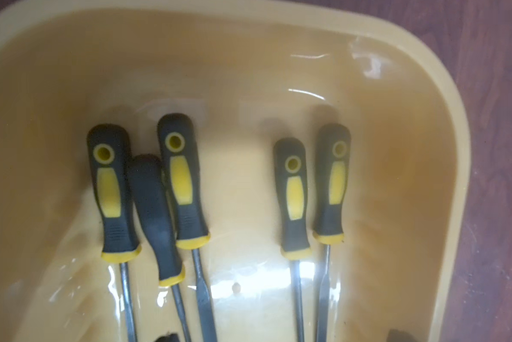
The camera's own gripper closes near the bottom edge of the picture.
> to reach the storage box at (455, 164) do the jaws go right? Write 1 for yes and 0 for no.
1
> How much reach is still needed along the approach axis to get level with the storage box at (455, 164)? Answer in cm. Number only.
3.6
